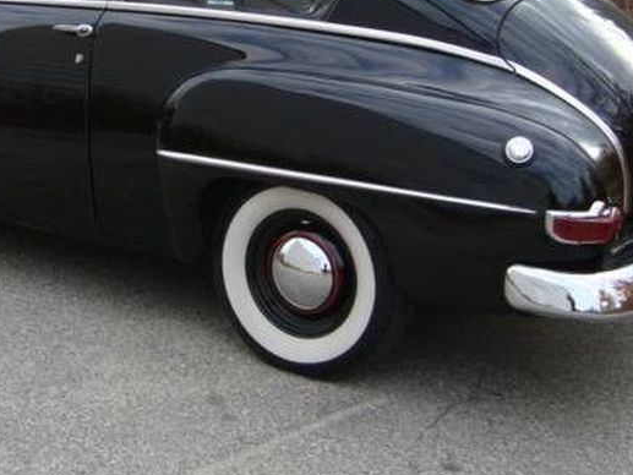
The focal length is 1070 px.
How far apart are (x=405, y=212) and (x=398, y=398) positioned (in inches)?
26.6

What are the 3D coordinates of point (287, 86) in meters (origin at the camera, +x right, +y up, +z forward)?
(-0.10, 0.50, 3.51)

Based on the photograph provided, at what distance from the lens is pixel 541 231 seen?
3.18 m

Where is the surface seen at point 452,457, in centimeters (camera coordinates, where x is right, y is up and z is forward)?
(40, -65, 327)

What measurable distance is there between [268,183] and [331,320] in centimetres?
52

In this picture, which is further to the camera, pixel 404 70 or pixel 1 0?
pixel 1 0

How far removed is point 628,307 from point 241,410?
1233 mm

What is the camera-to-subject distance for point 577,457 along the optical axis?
3343 millimetres

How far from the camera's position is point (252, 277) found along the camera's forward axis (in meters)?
3.82

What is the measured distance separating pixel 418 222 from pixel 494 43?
658mm

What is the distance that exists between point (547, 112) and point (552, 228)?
38cm

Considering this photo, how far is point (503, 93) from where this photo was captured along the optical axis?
3350 mm

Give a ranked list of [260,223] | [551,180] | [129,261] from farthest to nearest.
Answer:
[129,261], [260,223], [551,180]

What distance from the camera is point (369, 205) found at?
3.39 m

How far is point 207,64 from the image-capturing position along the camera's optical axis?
3.73 m

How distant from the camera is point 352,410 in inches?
138

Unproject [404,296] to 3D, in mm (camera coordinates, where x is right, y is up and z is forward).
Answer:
(285, -191, 3514)

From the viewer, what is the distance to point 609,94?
345 centimetres

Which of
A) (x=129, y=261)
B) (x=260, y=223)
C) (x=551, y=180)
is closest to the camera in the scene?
(x=551, y=180)

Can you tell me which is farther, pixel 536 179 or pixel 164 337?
pixel 164 337

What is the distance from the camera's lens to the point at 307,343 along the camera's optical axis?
3.70 metres

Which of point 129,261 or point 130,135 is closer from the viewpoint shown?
point 130,135

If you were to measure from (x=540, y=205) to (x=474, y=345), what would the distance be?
1089 mm
